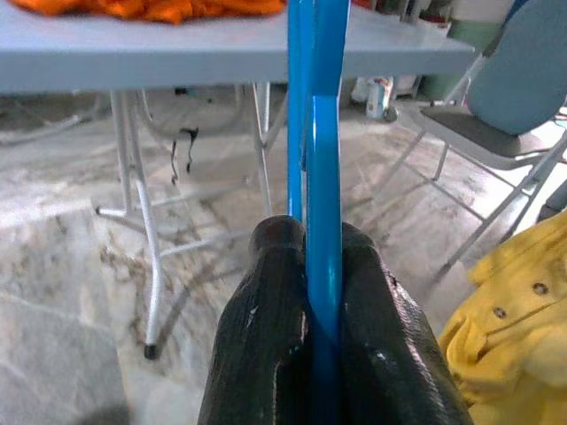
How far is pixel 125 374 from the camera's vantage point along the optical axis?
2.679 ft

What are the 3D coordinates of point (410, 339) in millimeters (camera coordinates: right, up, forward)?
(19, -20, 56)

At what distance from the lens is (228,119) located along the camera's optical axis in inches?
38.19

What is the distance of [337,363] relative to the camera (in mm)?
62

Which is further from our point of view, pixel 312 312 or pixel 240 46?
pixel 240 46

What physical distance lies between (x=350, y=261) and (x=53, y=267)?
1.16 metres

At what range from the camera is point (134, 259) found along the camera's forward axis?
3.483 feet

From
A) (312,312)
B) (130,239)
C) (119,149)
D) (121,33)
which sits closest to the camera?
(312,312)

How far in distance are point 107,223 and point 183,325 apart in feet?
1.55

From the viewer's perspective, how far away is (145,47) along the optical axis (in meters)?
0.38

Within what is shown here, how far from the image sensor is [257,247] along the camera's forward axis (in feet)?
0.26

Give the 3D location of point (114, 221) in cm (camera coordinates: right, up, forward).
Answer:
(-56.0, -3.7, 117.3)

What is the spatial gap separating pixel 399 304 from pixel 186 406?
868mm

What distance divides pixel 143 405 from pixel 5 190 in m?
0.94

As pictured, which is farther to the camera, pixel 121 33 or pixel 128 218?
pixel 128 218

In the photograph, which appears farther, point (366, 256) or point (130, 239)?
point (130, 239)

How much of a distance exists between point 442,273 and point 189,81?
1072mm

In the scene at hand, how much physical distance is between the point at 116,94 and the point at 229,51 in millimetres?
431

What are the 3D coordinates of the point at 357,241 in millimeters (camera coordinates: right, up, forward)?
(15, -6, 76)

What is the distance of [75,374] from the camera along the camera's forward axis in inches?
31.65

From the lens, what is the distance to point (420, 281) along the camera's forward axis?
1153 millimetres

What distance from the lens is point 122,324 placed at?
0.90 metres

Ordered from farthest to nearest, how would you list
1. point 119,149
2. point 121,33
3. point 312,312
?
point 119,149 > point 121,33 > point 312,312
